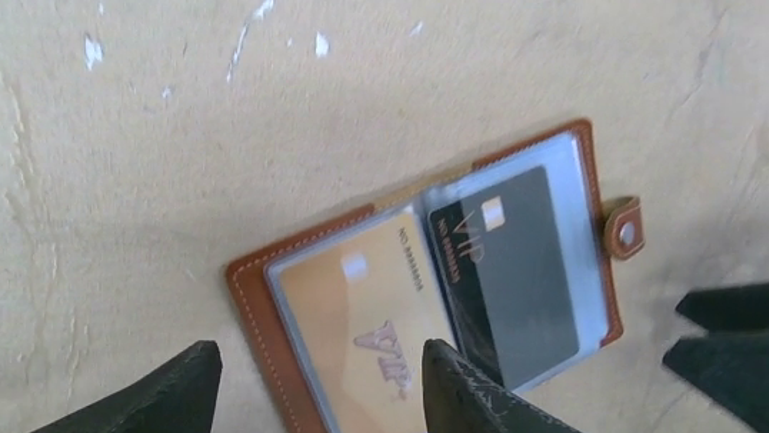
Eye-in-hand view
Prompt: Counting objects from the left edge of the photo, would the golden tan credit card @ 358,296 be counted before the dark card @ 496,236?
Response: yes

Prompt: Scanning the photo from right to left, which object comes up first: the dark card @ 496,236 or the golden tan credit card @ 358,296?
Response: the dark card

